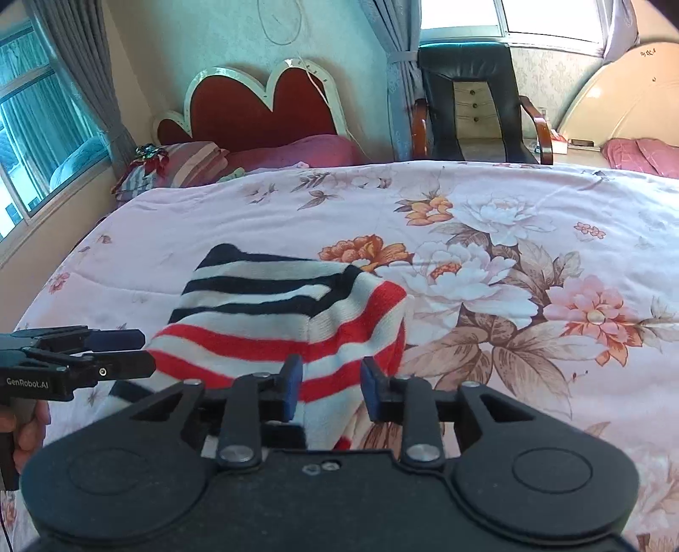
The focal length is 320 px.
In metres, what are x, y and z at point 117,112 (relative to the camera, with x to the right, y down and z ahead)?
(-1.483, -1.223, 1.557)

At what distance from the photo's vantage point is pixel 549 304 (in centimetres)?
22.2

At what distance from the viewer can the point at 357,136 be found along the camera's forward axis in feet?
5.222

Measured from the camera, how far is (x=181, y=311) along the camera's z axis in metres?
0.274

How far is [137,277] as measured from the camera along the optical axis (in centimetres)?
43.2

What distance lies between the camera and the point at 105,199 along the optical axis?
1640mm

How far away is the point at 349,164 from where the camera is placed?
4.890ft

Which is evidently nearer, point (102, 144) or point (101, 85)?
point (101, 85)

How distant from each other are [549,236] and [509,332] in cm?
14.0

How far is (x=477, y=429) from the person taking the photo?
67mm

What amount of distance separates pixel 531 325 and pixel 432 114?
1343 mm

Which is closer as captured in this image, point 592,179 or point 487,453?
point 487,453

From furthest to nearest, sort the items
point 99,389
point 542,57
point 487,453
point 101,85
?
point 101,85 > point 542,57 > point 99,389 > point 487,453

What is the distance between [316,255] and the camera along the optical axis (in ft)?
1.135

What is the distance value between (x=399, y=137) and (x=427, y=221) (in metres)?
1.259

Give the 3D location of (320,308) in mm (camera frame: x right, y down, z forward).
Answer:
(-9, 14, 231)

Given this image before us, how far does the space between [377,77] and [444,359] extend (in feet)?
5.182

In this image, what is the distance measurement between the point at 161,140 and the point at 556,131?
8.300 ft

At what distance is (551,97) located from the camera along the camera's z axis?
3.447ft

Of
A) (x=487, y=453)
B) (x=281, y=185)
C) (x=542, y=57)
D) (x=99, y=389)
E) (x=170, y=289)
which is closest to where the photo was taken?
(x=487, y=453)

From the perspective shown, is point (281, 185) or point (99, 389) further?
point (281, 185)

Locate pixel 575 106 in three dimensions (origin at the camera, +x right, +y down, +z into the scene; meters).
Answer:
(1.174, -0.885, 0.989)

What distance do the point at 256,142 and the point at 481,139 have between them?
1.266 m
